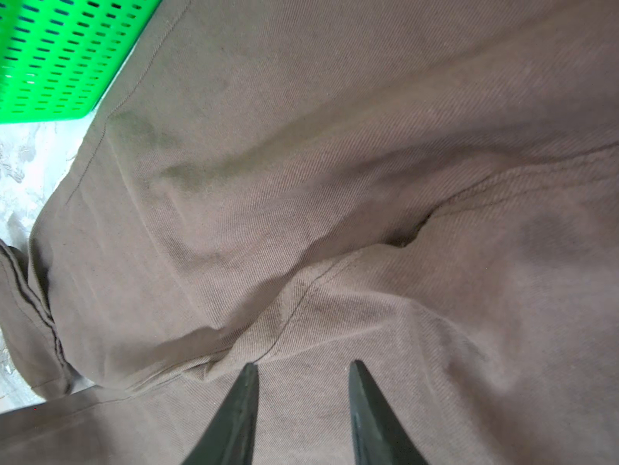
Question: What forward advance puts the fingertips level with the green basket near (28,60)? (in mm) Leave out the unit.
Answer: 122

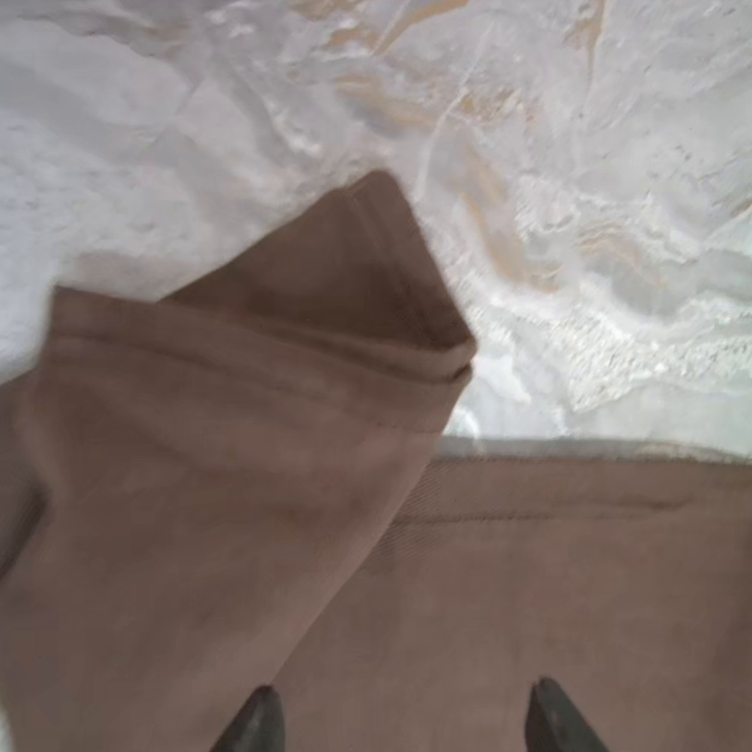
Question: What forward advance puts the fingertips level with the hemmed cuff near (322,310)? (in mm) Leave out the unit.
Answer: 103

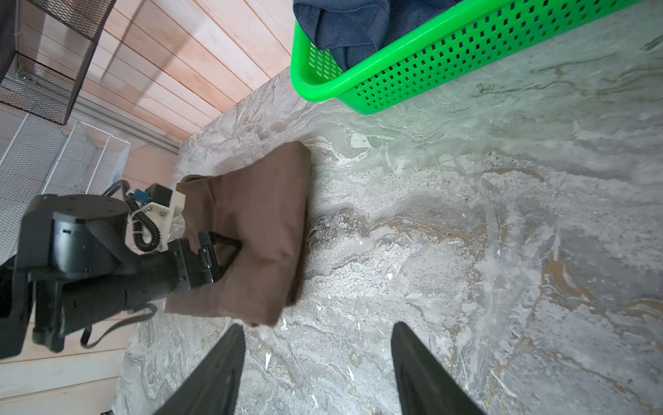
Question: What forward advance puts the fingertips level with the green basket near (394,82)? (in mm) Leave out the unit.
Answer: 197

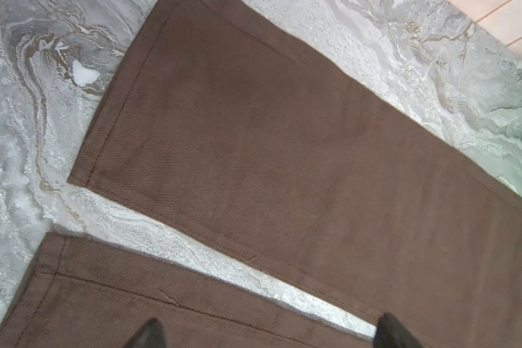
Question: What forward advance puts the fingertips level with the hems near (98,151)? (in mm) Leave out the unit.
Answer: 157

